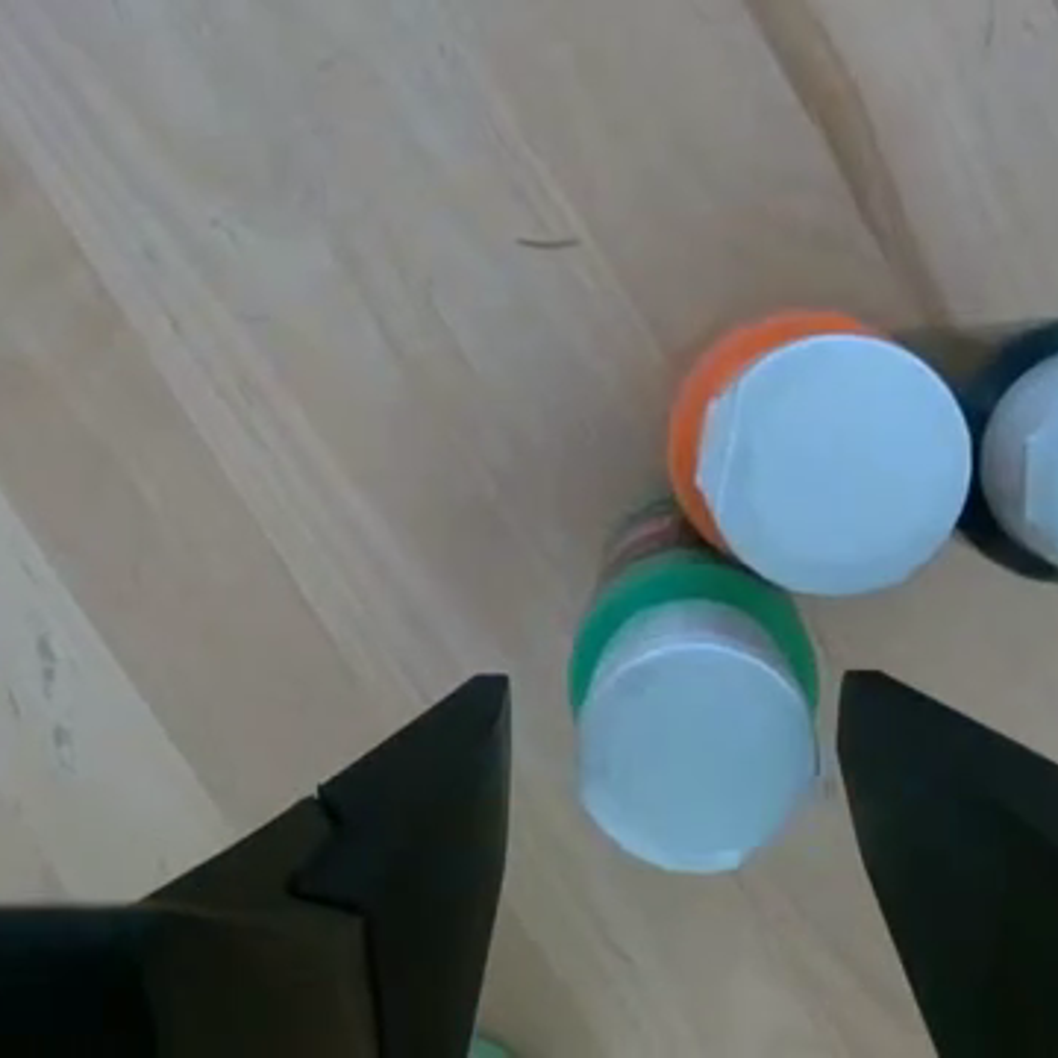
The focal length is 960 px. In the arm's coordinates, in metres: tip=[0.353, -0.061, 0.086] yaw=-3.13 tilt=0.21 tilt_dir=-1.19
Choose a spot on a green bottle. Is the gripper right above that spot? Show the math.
Green bottle: at (695, 715)
Spot straight below the gripper: (668, 704)
Error right in the image ≈ 0.003 m
Error up in the image ≈ 0.002 m
Image right, in the arm's axes = (cos(yaw), sin(yaw)) = (cos(-3.13), sin(-3.13)) = (-1.000, -0.012)
Image up, in the arm's axes = (-sin(yaw), cos(yaw)) = (0.012, -1.000)
Move = error right * image right + error up * image up = 0.003 * (-1.000, -0.012) + 0.002 * (0.012, -1.000) = (-0.003, -0.002) m
Target = tip + move = (0.353, -0.061) + (-0.003, -0.002) = (0.350, -0.063) m
Distance to move = sqrt((-0.003)^2 + (-0.002)^2) = 0.004 m
Lined up (within 0.02 m)? 0.004 < 0.02, so yes
